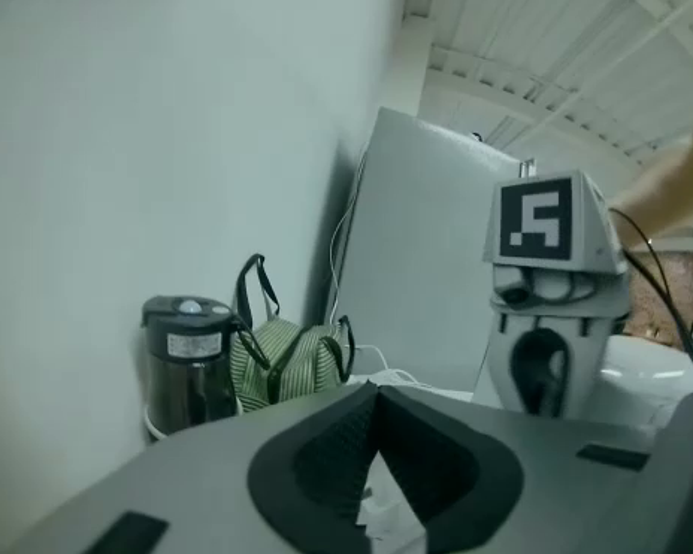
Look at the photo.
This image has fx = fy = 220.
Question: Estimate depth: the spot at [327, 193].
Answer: 705 millimeters

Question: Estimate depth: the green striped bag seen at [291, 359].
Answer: 366 millimeters

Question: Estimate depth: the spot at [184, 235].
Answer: 220 millimeters

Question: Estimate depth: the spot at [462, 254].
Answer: 585 millimeters

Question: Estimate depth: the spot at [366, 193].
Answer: 567 millimeters

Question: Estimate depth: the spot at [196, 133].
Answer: 189 millimeters

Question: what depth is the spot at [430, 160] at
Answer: 549 millimeters

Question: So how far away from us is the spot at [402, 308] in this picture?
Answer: 608 millimeters

